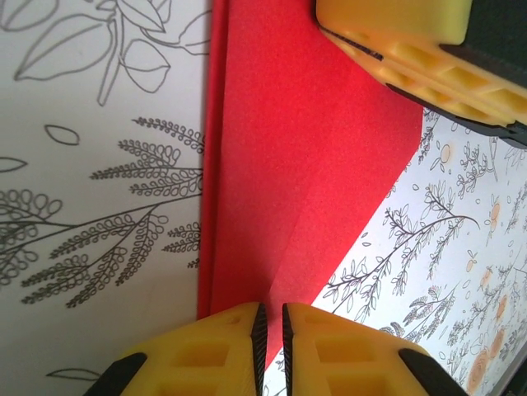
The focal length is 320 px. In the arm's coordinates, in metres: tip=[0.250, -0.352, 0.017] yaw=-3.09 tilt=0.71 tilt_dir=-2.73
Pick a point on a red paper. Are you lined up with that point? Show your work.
Red paper: pixel (314, 140)
Going straight down, the gripper lands at: (265, 311)
Error right in the image ≈ 0.019 m
Error up in the image ≈ 0.049 m
Image right, in the arm's axes = (cos(yaw), sin(yaw)) = (cos(-3.09), sin(-3.09)) = (-0.999, -0.052)
Image up, in the arm's axes = (-sin(yaw), cos(yaw)) = (0.052, -0.999)
Move = error right × image right + error up × image up = 0.019 × (-0.999, -0.052) + 0.049 × (0.052, -0.999) = (-0.016, -0.050) m
Goal = tip + move = (0.250, -0.352) + (-0.016, -0.050) = (0.234, -0.402) m
Length of the move = √((-0.016)² + (-0.050)²) = 0.052 m
Lined up (within 0.02 m)? 0.052 ≥ 0.02, so no
